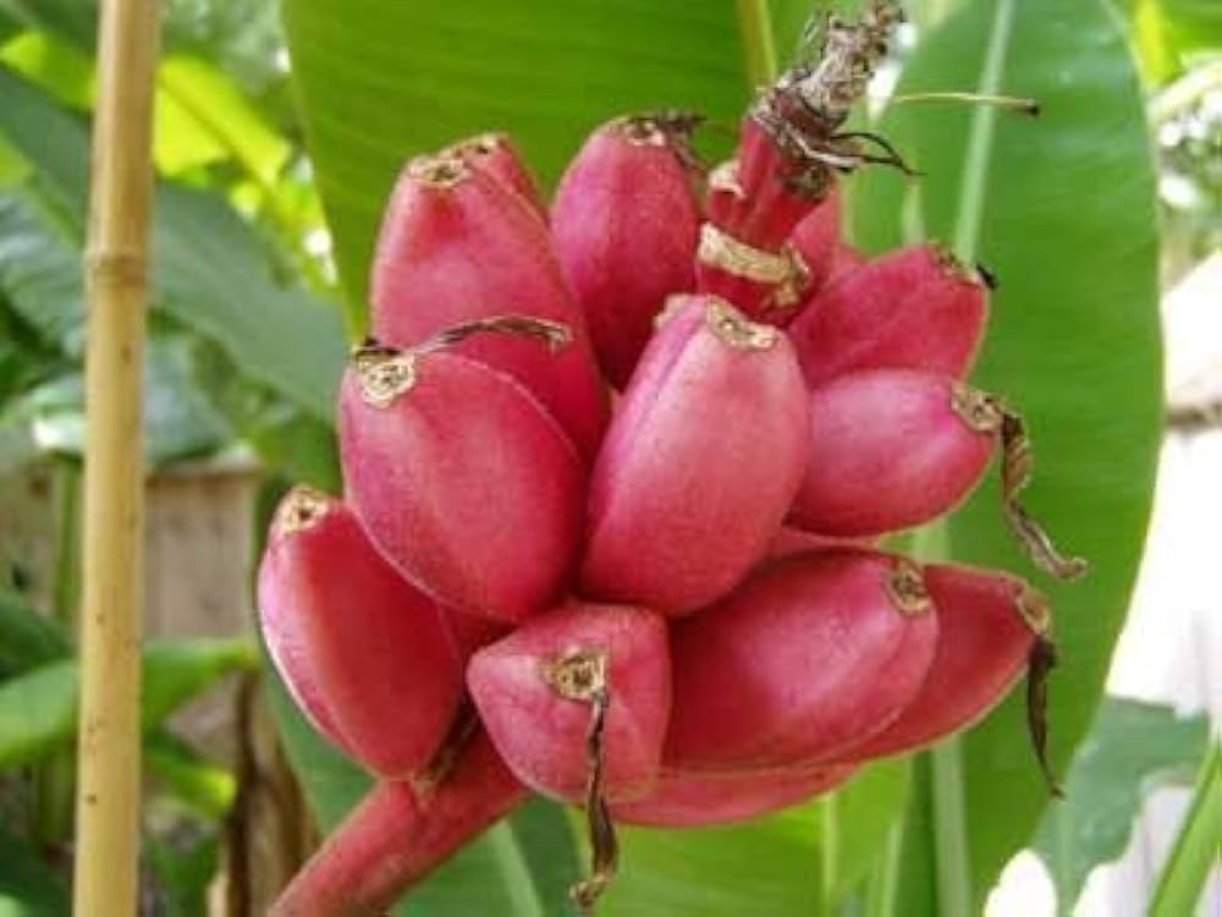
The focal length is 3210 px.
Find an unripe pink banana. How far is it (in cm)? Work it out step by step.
Location: (695, 461)
Endpoints: (642, 603), (749, 322)
Apparent size = sqrt((749 - 642)**2 + (603 - 322)**2) = 301 px
Physical size ~ 5.8 cm
Depth = focal length * physical size / apparent size = 3210 * 5.8 / 301 = 61.9 cm
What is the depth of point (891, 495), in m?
0.647
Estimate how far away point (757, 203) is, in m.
0.642
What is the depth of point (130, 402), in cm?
68.0
